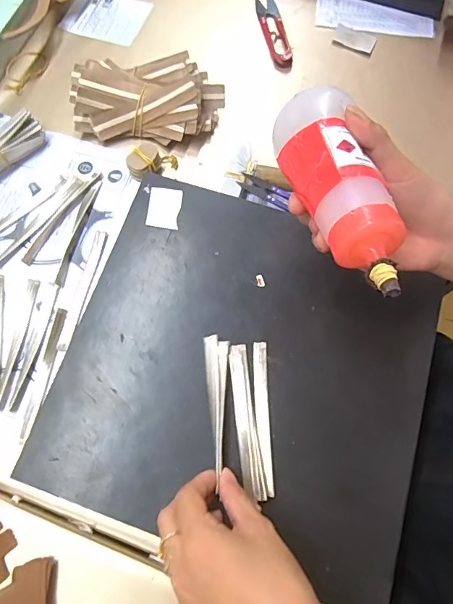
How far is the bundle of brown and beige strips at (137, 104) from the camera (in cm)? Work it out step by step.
Opposite edges: (70, 102), (224, 87)
Actual size: about 16.9 cm
Apparent size = sqrt((224 - 70)^2 + (102 - 87)^2) = 155 px
Focal length: about 410 px
Distance from the camera = focal length * actual size / apparent size = 410 * 16.9 / 155 = 44.7 cm
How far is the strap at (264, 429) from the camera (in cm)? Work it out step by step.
Opposite edges: (260, 341), (268, 497)
Actual size: about 12.8 cm
Apparent size = sqrt((268 - 260)^2 + (497 - 341)^2) = 156 px
Distance from the camera = focal length * actual size / apparent size = 410 * 12.8 / 156 = 33.6 cm
